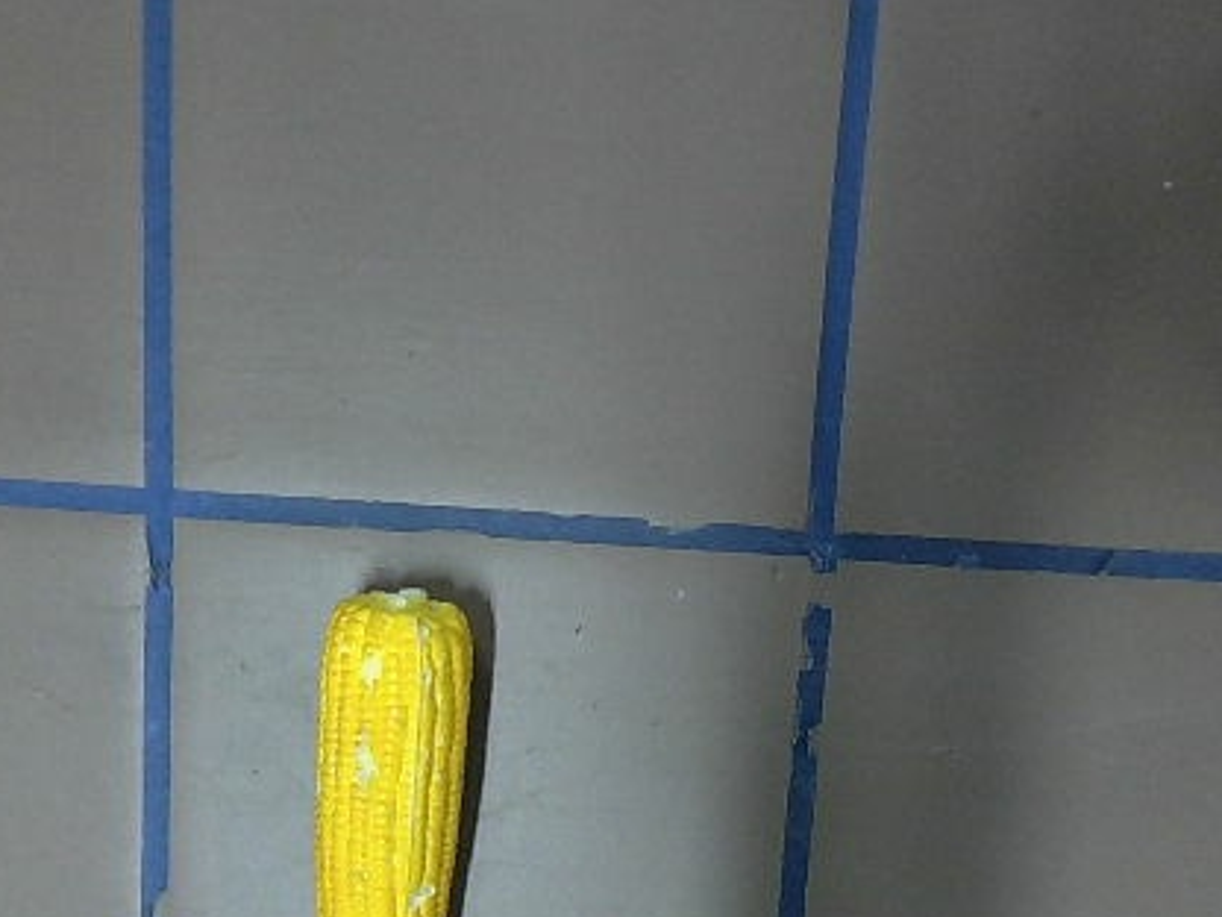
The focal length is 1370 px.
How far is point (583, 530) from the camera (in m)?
0.480
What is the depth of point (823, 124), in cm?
45.5
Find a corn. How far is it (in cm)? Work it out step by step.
Pixel: (395, 668)
Edges: (317, 836), (455, 847)
Size in pixels = sqrt((455 - 317)^2 + (847 - 836)^2) = 138 px
True size ≈ 4.6 cm
Depth = focal length * true size / size in pixels = 1370 * 4.6 / 138 = 45.7 cm
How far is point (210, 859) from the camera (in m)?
0.501
